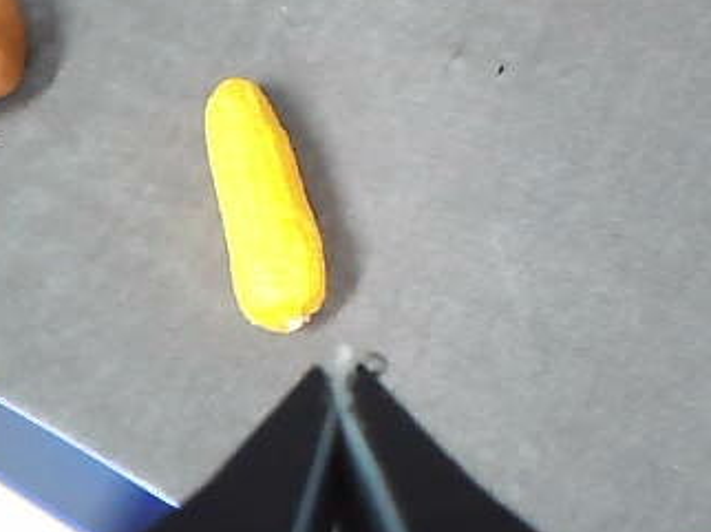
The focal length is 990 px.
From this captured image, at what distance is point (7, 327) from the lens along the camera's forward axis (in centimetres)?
50.9

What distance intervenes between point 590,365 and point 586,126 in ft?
0.381

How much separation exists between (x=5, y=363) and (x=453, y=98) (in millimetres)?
262

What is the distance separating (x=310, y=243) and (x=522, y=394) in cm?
11.5

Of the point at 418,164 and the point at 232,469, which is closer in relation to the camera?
the point at 232,469

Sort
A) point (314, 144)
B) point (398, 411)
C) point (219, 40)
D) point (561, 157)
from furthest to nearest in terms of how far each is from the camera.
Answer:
point (219, 40), point (314, 144), point (561, 157), point (398, 411)

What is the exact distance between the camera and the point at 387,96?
505 millimetres

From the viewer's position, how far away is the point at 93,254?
1.680 feet

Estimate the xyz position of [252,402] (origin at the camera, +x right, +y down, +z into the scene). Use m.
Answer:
(-0.048, 0.064, 0.468)

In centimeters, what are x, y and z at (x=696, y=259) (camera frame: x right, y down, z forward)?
(15.1, -0.3, 44.4)

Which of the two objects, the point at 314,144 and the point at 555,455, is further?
the point at 314,144

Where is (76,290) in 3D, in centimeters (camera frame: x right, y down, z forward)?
(-14.2, 1.2, 50.8)

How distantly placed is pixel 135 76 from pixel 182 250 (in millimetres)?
111

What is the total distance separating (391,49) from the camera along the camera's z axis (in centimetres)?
51.4

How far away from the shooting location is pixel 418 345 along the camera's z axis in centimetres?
46.0

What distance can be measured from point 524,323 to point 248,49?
21.3 cm

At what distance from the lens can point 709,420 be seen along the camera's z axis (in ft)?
1.384

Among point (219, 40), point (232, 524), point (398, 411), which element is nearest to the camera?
point (232, 524)

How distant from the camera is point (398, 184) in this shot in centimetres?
48.8

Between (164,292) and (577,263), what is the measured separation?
20.1 centimetres

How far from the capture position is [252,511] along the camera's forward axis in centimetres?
9.2

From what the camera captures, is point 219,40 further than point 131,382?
Yes

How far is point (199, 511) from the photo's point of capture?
0.092 m
